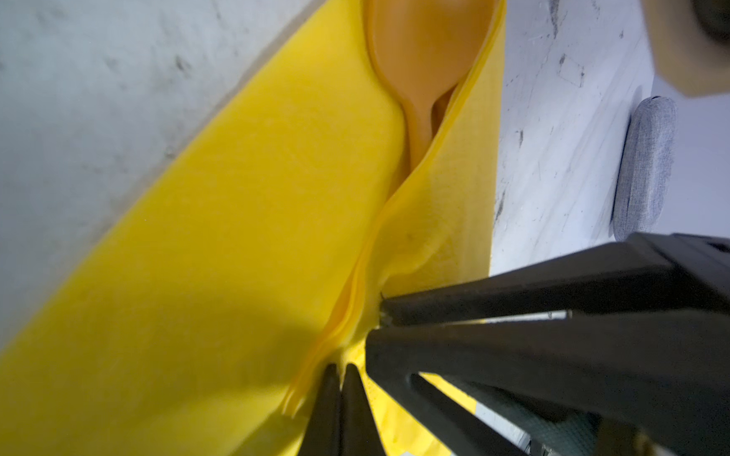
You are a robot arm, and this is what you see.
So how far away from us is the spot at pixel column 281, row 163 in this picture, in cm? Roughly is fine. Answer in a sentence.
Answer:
Along the camera's viewing axis, the spot at pixel column 281, row 163 is 7 cm out.
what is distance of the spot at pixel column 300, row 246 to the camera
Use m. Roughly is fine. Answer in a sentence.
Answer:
The estimated depth of the spot at pixel column 300, row 246 from the camera is 0.08 m.
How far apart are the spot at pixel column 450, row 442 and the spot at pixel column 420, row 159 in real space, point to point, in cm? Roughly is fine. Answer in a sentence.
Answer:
The direct distance between the spot at pixel column 450, row 442 and the spot at pixel column 420, row 159 works out to 8 cm.
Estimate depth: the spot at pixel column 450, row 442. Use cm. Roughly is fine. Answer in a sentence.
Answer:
The distance between the lens and the spot at pixel column 450, row 442 is 8 cm.
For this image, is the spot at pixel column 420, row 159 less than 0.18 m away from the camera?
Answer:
Yes.
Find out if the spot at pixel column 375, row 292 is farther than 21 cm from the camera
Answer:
No.
